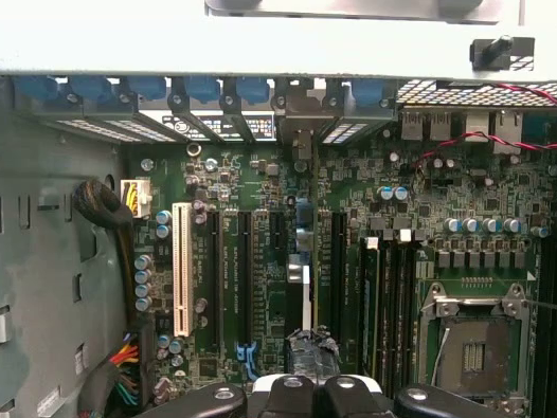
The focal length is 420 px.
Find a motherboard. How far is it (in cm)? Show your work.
Position in the image: (392, 243)
Edges: (135, 252), (542, 269)
Size in pixels = sqrt((542 - 135)^2 + (269 - 252)^2) = 407 px
Real size: about 27.6 cm
Depth = focal length * real size / size in pixels = 420 * 27.6 / 407 = 28.5 cm
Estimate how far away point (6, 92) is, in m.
0.160
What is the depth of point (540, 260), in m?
0.283
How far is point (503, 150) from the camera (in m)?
0.247
